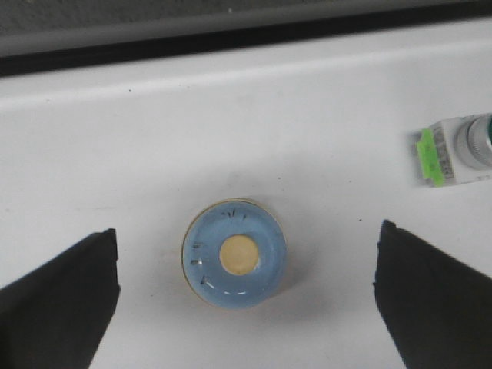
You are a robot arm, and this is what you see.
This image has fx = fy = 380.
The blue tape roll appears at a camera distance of 7.7 inches.
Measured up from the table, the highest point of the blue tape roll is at 1.6 inches.
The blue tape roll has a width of 2.2 inches.
